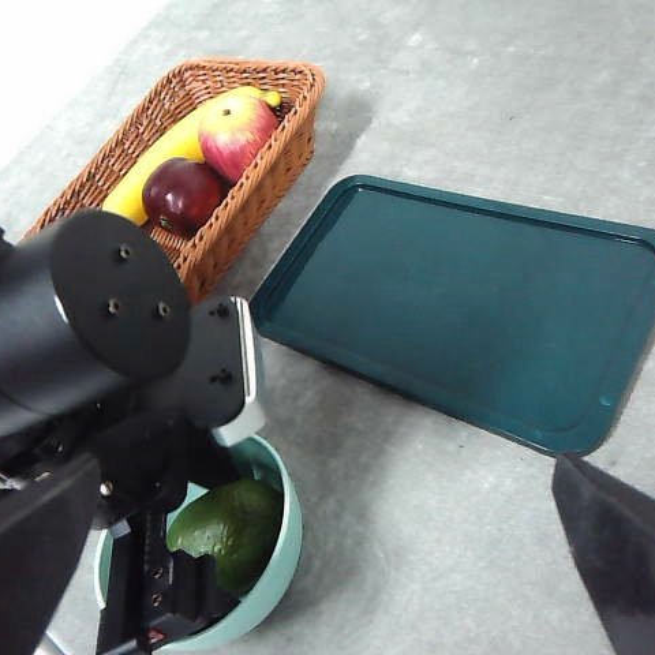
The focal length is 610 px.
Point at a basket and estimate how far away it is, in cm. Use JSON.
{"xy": [201, 258], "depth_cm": 44.8}
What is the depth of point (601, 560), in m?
0.104
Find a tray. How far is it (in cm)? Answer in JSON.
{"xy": [508, 317], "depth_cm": 39.5}
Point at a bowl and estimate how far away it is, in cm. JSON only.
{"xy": [255, 457], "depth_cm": 34.9}
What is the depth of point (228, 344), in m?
0.270
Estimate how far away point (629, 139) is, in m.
0.442
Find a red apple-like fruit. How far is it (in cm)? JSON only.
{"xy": [238, 123], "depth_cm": 49.9}
